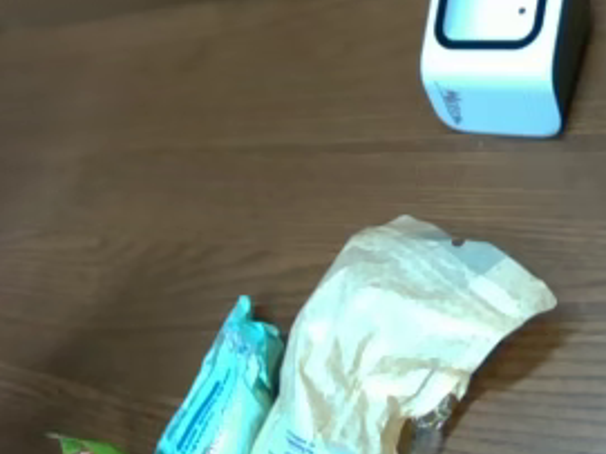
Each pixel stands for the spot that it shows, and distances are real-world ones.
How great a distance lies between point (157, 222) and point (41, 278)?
0.424ft

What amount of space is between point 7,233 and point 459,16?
0.492m

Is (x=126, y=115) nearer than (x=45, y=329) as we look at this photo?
No

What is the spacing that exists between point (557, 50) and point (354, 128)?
179 millimetres

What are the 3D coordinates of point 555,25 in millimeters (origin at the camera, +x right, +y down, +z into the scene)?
(148, -118, 412)

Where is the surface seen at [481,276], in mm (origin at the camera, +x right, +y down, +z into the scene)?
(97, 26, 380)

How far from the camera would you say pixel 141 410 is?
1.774 ft

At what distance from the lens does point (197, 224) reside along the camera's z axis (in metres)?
0.600

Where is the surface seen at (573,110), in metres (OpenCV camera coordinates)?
(0.177, -0.076, 0.457)

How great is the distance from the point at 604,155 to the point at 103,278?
412 millimetres

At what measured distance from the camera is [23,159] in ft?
2.577

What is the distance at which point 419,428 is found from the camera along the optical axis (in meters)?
0.413

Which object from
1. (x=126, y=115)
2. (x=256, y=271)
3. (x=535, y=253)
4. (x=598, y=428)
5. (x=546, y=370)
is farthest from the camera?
(x=126, y=115)

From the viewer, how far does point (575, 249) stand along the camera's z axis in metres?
0.412

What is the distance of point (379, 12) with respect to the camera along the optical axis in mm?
602

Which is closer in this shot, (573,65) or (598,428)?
(598,428)

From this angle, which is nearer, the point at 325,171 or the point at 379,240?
the point at 379,240

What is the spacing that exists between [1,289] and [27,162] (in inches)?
5.65

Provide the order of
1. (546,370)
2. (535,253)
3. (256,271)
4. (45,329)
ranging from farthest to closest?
(45,329), (256,271), (535,253), (546,370)

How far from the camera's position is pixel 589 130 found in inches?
17.49

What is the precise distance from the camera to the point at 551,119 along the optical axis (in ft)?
1.453

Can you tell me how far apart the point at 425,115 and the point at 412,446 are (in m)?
0.238

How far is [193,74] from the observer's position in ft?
2.292
